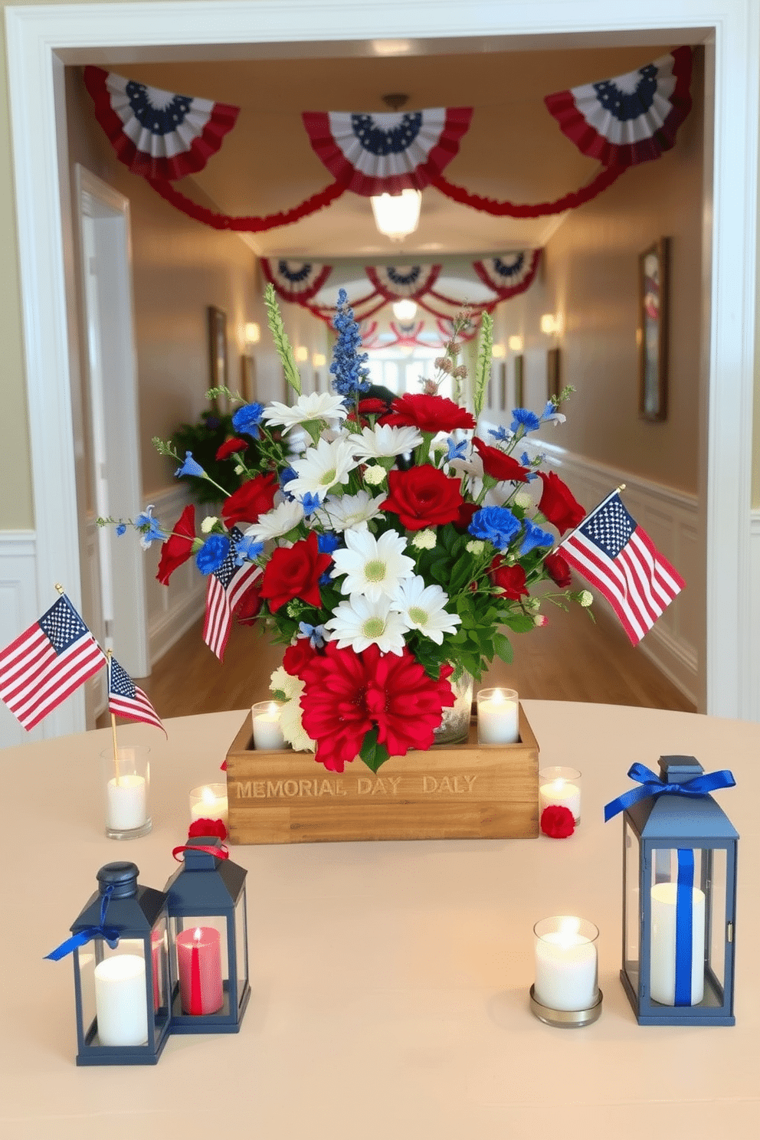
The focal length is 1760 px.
<question>Say how far the floral arrangement at [378, 546] is from the metal lantern at [678, 895]. Tell me briefly.</question>
<answer>Around 46 cm, point to point.</answer>
<question>Quick check: width of the glass votive holder at [565, 973]? Answer in a sentence.</question>
<answer>I'd estimate 5 cm.</answer>
<question>Work out how long the metal lantern at [678, 895] is. Tell me briefly.</question>
<answer>close to 23 cm</answer>
<question>Give me the range from the camera to the glass votive holder at [565, 973]. Tell me briefly.</question>
<answer>Estimated at 152 cm.</answer>
<question>Say the depth of the white pillar candle at [669, 944]. Tell me briefly.</question>
<answer>Close to 152 cm.</answer>
